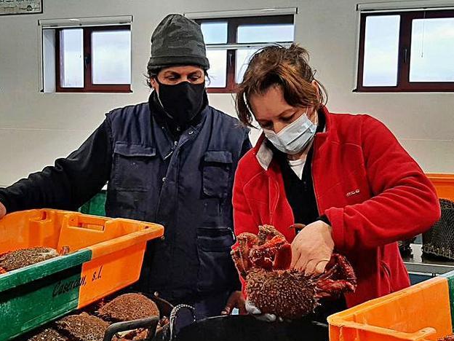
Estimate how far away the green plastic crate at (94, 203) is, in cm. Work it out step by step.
Edges: (79, 210), (105, 210)
Actual span: about 16.3 cm
Apparent span = 105 - 79 = 26 px
Focal length: about 630 px
Distance from the camera = focal length * actual span / apparent span = 630 * 16.3 / 26 = 395.0 cm
